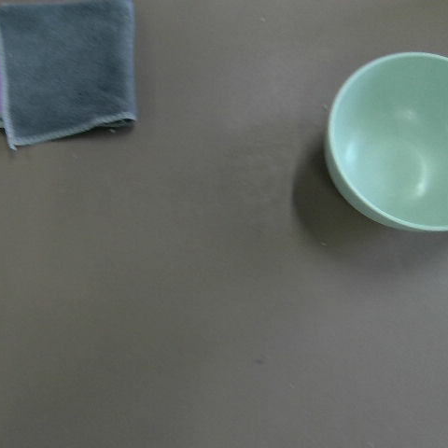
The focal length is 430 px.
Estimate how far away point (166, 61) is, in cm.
37.6
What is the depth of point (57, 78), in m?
0.362
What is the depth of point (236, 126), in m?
0.361
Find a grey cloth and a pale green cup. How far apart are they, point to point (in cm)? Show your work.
Grey cloth: pixel (66, 53), depth ≈ 36.8 cm
Pale green cup: pixel (404, 147), depth ≈ 34.2 cm
Difference across the image ≈ 28.8 cm
Depth difference = 36.8 - 34.2 = 2.6 cm
Distance = √(difference across the image² + depth difference²) = √(28.8² + 2.6²) = 28.9 cm
